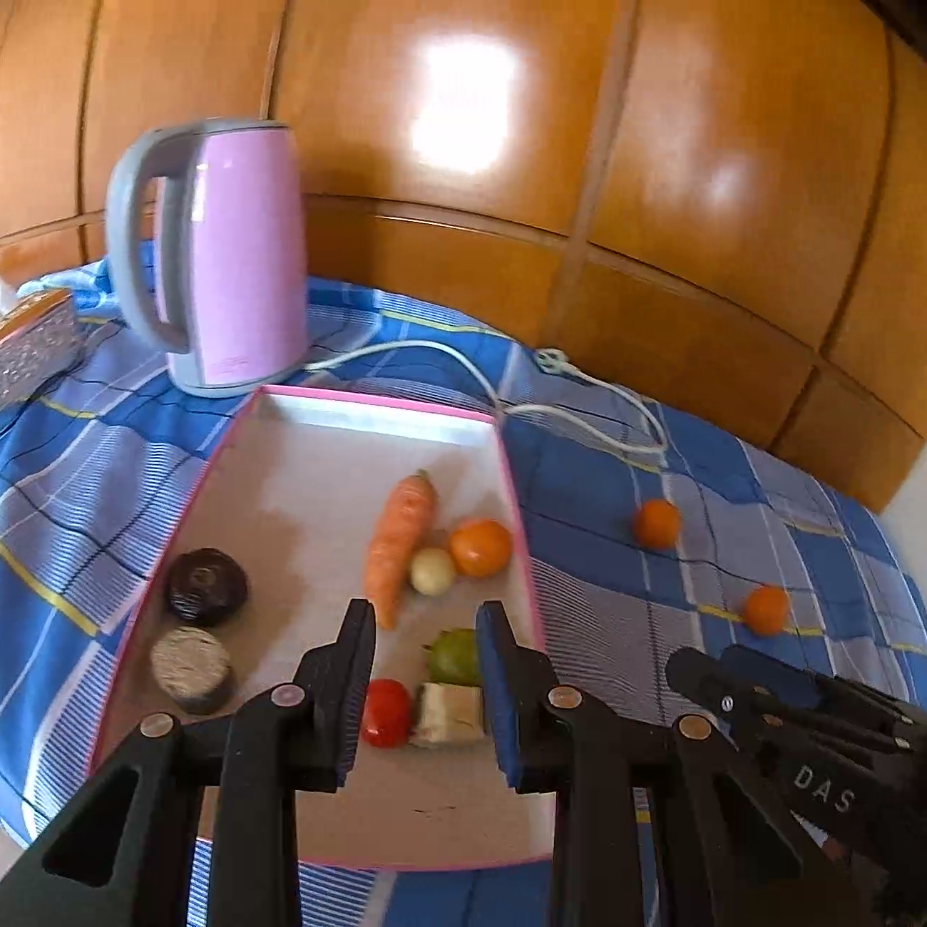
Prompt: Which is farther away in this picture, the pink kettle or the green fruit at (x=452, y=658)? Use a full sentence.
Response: Between the pink kettle and the green fruit at (x=452, y=658), the more distant from the lens is the pink kettle.

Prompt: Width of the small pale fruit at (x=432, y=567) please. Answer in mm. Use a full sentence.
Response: For the small pale fruit at (x=432, y=567), the width is 24 millimeters.

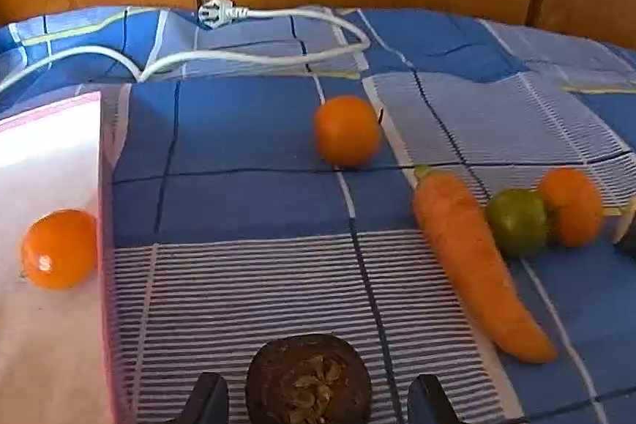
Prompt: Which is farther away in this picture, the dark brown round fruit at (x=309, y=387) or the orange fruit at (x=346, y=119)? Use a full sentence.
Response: Between the dark brown round fruit at (x=309, y=387) and the orange fruit at (x=346, y=119), the more distant from the lens is the orange fruit.

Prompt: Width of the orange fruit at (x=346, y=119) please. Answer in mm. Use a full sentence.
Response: For the orange fruit at (x=346, y=119), the width is 35 millimeters.

